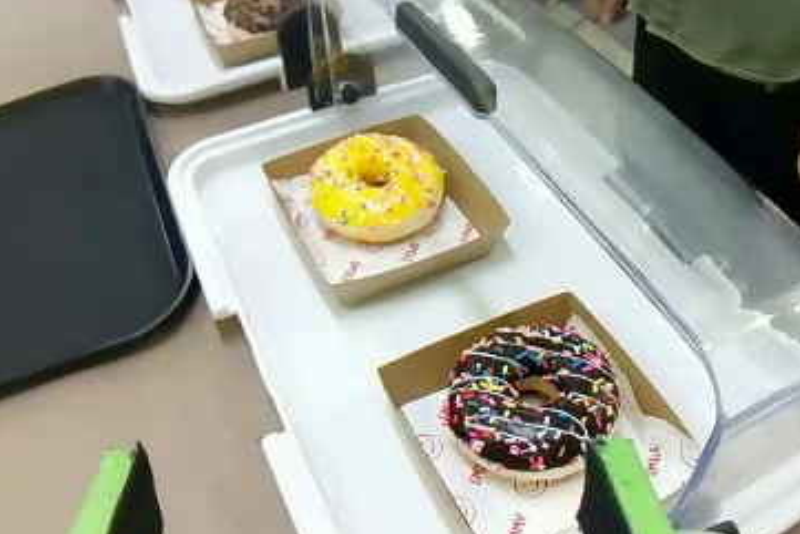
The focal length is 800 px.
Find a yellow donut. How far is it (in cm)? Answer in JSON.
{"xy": [377, 189], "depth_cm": 56.8}
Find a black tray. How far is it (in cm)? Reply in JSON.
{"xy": [27, 255], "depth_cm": 56.4}
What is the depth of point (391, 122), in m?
0.61
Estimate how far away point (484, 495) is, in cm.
40.8
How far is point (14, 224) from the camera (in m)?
0.59
